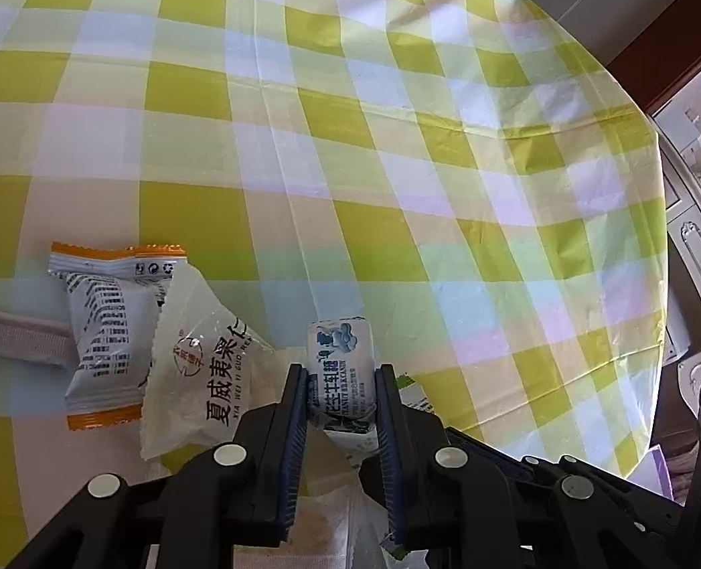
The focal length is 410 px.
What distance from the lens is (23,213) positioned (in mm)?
139

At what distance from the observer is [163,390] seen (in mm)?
110

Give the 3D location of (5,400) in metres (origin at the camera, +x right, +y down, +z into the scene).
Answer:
(-0.125, 0.043, 0.106)

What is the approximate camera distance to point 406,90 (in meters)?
0.351

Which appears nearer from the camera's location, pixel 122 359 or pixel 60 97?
pixel 122 359

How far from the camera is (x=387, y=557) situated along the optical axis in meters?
0.156

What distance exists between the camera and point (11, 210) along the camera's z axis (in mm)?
136

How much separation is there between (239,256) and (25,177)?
116 mm

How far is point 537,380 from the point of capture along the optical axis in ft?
0.889

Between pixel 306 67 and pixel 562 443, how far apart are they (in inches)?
13.77

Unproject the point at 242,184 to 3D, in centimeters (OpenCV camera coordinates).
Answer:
(-5.9, -5.4, 21.4)

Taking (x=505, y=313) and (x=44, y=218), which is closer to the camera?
(x=44, y=218)

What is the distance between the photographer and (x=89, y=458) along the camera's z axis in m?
0.116

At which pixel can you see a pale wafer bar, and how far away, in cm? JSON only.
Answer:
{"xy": [4, 336], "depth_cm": 10.7}

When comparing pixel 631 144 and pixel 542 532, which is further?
pixel 631 144

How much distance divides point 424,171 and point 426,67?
0.142 m

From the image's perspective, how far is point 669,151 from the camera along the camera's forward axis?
1.066m

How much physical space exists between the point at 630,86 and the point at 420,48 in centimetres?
139.6

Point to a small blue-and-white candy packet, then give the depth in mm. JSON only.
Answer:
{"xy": [339, 350], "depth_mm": 129}

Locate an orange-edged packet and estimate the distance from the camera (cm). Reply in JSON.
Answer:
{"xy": [105, 334], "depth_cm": 10.9}
